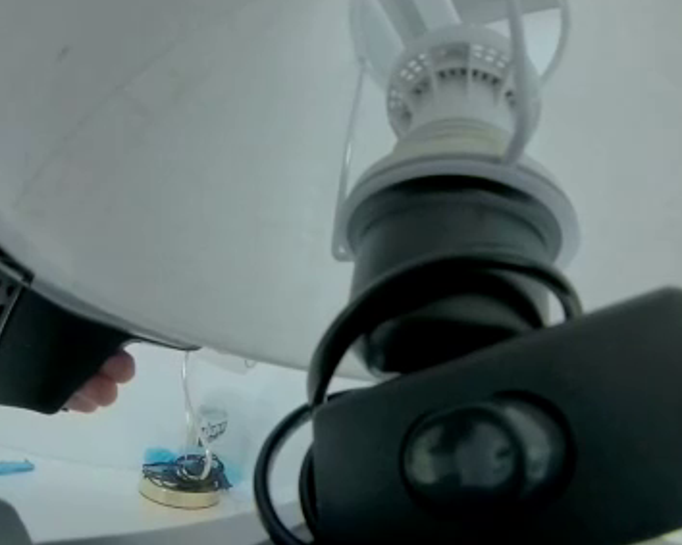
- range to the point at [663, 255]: 29 centimetres
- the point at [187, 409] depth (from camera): 58 centimetres
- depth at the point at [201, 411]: 60 centimetres
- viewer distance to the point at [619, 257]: 32 centimetres
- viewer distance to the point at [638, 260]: 31 centimetres
